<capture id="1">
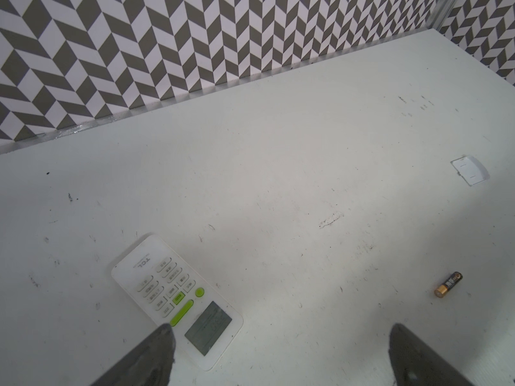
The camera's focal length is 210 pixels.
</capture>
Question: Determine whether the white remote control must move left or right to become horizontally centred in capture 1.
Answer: Right

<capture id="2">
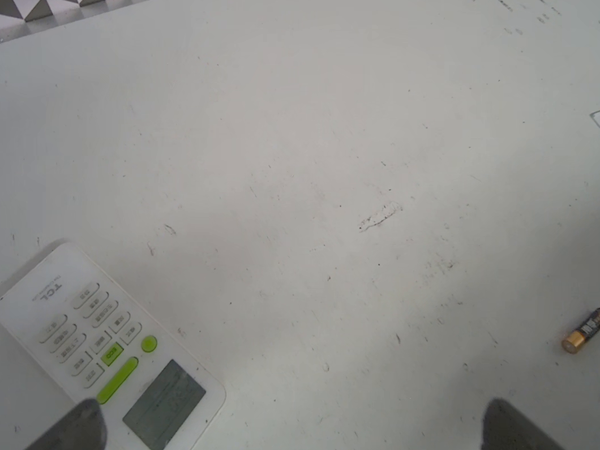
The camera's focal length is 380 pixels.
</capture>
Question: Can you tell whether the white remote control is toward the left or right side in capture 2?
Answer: Left

